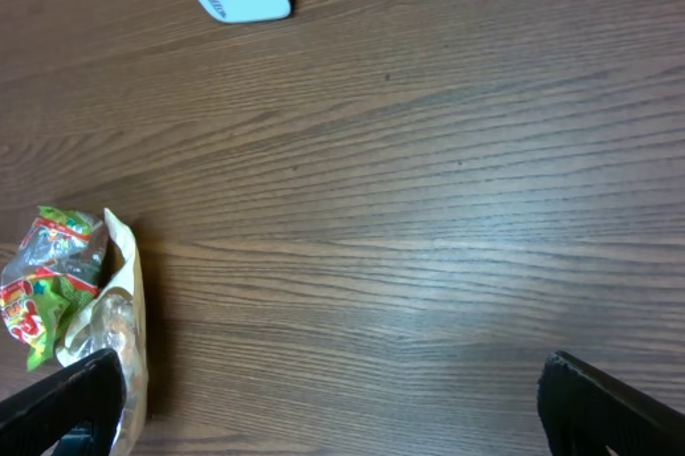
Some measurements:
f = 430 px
the white scanner at pixel column 240, row 0 observed depth: 390 millimetres
alignment offset from the tool axis to the white scanner at pixel column 240, row 0: Left by 83 millimetres and up by 87 millimetres
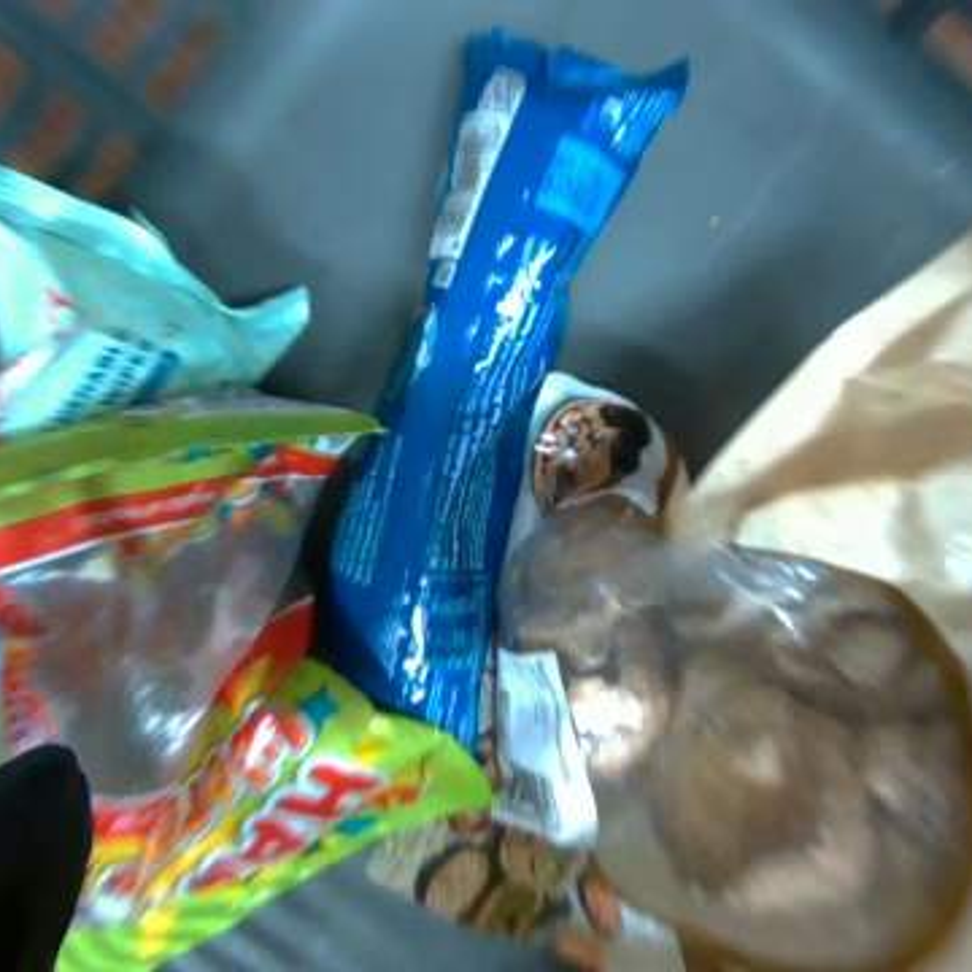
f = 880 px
the blue packet at pixel column 562, row 120 observed depth: 199 millimetres
alignment offset from the tool axis to the blue packet at pixel column 562, row 120: Right by 6 millimetres and up by 60 millimetres
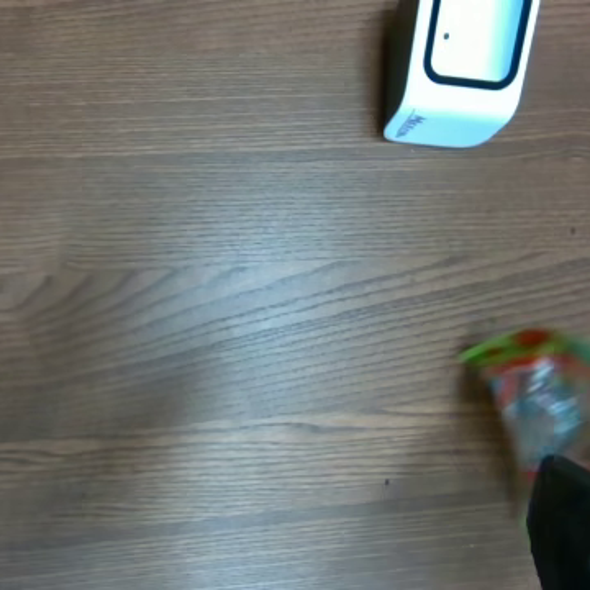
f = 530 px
the snack packet at pixel column 576, row 400 observed depth: 351 millimetres
alignment offset from the tool axis to the white barcode scanner at pixel column 459, row 43: Right by 155 millimetres and up by 69 millimetres
